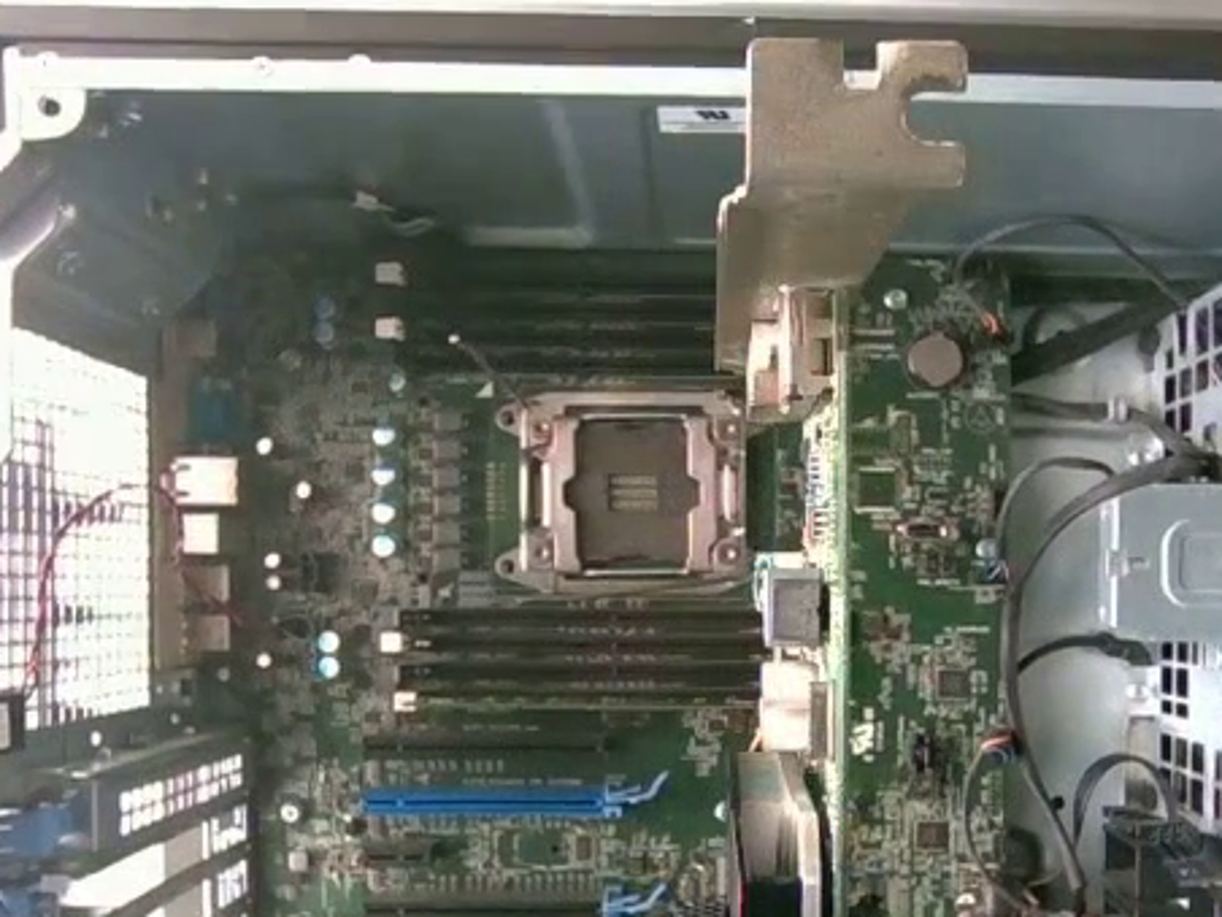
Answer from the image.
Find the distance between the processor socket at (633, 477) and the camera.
~0.400 meters

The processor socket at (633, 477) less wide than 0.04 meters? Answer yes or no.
No

